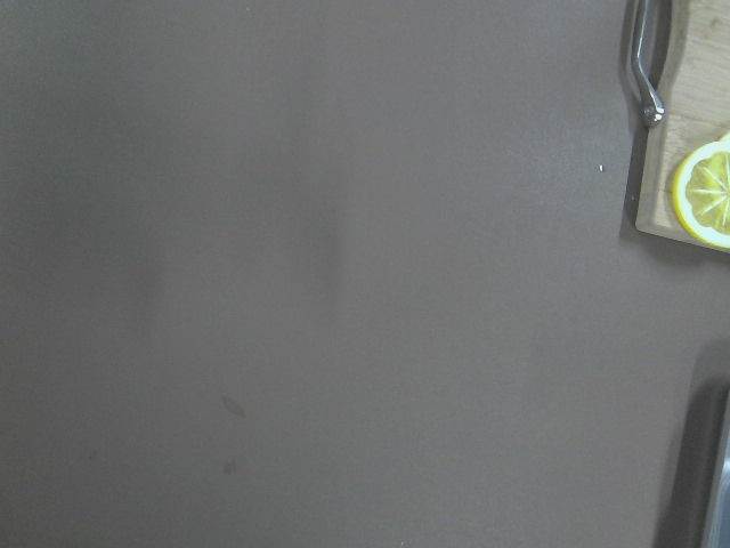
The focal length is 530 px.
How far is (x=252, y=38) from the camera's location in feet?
0.92

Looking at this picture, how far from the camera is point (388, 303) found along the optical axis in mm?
278

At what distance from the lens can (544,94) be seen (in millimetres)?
298

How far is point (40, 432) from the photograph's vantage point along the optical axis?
252 millimetres

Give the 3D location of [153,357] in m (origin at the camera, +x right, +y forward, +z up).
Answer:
(-0.104, 0.261, -0.040)

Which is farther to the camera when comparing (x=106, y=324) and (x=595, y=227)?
(x=595, y=227)

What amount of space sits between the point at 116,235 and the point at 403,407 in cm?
16.8

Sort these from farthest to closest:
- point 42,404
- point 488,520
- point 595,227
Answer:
point 595,227 → point 488,520 → point 42,404

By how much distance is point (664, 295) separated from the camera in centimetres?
29.7

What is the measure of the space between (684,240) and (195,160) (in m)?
0.27

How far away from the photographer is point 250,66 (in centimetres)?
27.9

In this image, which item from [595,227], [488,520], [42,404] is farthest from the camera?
[595,227]

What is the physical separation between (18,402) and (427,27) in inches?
11.16

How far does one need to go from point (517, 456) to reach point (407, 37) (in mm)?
233

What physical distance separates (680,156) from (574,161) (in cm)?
5.5

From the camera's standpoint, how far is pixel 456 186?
0.29 meters

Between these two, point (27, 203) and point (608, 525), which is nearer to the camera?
point (27, 203)

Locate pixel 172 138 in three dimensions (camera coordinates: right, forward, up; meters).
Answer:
(-0.098, 0.271, 0.071)

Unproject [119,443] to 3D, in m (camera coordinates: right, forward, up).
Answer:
(-0.119, 0.256, -0.080)

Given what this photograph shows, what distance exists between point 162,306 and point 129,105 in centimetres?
10.4

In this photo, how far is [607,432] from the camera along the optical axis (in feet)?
0.94

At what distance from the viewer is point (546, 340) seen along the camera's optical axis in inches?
11.28

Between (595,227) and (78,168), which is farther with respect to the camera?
(595,227)
